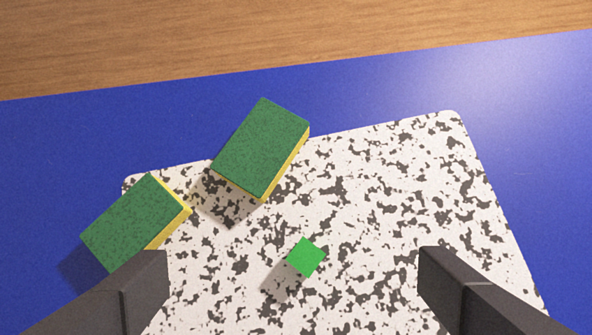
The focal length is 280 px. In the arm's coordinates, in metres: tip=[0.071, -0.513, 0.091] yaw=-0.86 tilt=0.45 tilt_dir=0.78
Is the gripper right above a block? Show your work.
Block: pixel (306, 257)
Where the gripper would land: (300, 262)
Gap right in the image ~ 0.006 m
Gap up in the image ~ 0.005 m
Image right, in the arm's axes = (cos(yaw), sin(yaw)) = (cos(-0.86), sin(-0.86)) = (0.652, -0.758)
Image up, in the arm's axes = (-sin(yaw), cos(yaw)) = (0.758, 0.652)
Move = gap right * image right + gap up * image up = 0.006 * (0.652, -0.758) + 0.005 * (0.758, 0.652) = (0.008, -0.001) m
New position = tip + move = (0.071, -0.513) + (0.008, -0.001) = (0.079, -0.514) m
Length of the move = sqrt(0.008**2 + (-0.001)**2) = 0.008 m
Lined up (within 0.02 m)? 0.008 < 0.02, so yes
